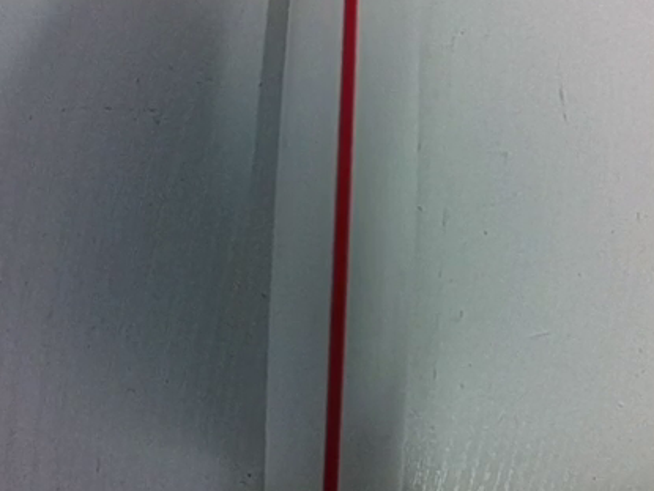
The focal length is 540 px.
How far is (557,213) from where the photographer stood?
122 mm

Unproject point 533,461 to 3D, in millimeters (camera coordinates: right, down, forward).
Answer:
(50, 53, 117)

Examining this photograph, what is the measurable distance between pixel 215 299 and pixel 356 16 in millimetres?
62

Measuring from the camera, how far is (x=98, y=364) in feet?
0.333

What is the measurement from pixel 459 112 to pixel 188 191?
63 millimetres

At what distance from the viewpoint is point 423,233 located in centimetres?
11.5

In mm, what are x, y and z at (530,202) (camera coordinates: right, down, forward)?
(48, -10, 121)

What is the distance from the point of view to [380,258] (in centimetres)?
9.1

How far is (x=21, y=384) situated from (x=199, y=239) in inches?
1.96

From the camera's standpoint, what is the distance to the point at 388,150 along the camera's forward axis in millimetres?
93

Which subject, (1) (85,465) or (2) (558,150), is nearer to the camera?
(1) (85,465)

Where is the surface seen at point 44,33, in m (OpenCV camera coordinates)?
(-0.064, -0.048, 0.103)

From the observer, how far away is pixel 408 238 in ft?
0.322

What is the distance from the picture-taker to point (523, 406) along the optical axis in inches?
4.61

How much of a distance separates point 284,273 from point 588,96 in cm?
9.4

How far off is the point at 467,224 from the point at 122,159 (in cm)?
7.6

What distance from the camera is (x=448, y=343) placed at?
0.377ft

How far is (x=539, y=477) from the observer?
0.117 m

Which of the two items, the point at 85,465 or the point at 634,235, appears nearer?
the point at 85,465

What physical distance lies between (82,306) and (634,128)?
0.473 ft
